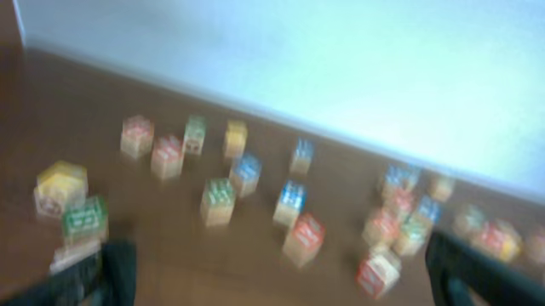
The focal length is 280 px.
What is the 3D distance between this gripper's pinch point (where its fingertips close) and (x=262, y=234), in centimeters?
25.3

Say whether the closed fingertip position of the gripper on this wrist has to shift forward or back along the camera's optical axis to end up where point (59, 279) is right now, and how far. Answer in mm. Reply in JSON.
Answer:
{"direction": "back", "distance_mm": 30}

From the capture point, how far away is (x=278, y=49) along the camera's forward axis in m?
0.560

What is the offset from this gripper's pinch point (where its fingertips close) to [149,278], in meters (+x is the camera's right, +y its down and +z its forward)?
(-0.113, 0.082, 0.157)

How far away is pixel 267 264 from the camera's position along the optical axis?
303 millimetres

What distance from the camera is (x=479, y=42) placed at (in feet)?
1.711

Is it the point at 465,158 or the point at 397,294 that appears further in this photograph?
the point at 465,158

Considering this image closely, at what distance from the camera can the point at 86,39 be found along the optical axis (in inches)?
22.97

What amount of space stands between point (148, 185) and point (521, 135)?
75.5 cm

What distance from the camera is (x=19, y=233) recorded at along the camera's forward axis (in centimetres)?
25.2

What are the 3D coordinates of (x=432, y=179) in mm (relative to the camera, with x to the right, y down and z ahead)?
(359, 60, 620)

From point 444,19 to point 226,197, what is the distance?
1.679 ft

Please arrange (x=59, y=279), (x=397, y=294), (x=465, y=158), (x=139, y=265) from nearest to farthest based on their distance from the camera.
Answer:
(x=59, y=279) < (x=139, y=265) < (x=397, y=294) < (x=465, y=158)

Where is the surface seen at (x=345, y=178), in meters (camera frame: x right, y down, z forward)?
(0.134, 0.047, 0.512)

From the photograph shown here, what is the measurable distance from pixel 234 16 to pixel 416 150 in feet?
1.630

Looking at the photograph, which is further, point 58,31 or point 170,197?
point 58,31

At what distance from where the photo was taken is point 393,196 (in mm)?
442

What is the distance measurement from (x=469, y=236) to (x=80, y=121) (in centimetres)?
64.2

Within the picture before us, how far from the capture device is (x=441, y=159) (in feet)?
2.129

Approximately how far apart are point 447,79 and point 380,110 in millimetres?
141

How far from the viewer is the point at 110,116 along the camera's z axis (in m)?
0.459

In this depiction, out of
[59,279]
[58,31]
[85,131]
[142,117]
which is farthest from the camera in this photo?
[58,31]

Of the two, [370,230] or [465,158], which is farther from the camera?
[465,158]

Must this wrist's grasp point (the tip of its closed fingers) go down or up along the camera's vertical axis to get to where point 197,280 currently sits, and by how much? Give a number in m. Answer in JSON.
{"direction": "down", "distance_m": 0.088}

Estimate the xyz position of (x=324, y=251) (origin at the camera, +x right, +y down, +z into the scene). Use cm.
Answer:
(6.4, 12.2, 34.4)

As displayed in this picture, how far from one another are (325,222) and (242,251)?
138 mm

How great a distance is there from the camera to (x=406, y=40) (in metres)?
0.531
